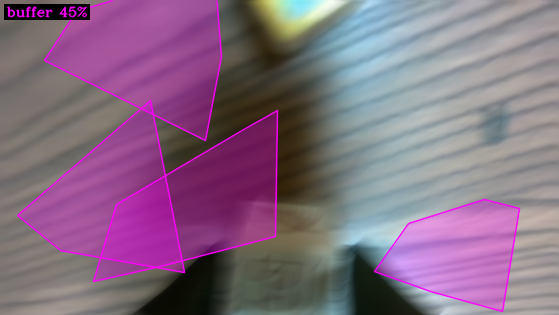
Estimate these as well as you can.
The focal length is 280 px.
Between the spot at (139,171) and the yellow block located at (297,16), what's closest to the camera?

The yellow block located at (297,16).

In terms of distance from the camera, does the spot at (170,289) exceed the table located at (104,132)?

No.

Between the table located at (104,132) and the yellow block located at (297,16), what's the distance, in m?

0.082 m.

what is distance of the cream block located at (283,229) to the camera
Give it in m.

0.088 m.

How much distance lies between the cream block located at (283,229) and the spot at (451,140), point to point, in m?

0.067 m.

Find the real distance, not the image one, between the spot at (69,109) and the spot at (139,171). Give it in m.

0.033 m.

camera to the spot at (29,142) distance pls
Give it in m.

0.106 m.

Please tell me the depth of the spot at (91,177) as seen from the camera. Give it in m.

0.108 m.

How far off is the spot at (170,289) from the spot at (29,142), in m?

0.088 m.

